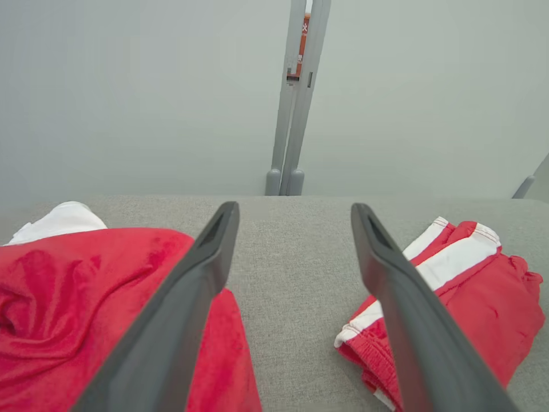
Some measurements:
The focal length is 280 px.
Are the camera and the garment located at <469, 286> separated by more than 100 mm? (yes/no)
Yes

Can you tell me whether the spot at <258, 16> or the spot at <253, 372> is closer to the camera?
The spot at <253, 372>

The spot at <489, 215> closer than the spot at <177, 323>? (yes/no)
No

depth from camera for the spot at <467, 274>
Report lengths in mm.
326 mm

Roughly how far is the spot at <256, 347> from the garment located at <469, 286> in the actual scene? Report lengths in mm.
247 mm

How far from the camera would you say the spot at <14, 20> is? Report lengths in mm.
475 mm

Let me check the distance from the spot at <14, 20> to the spot at <253, 372>. Report lengths in mm.
690 mm

If I'm looking through this camera, how far away is the spot at <256, 347>? Report lengths in mm.
258 mm

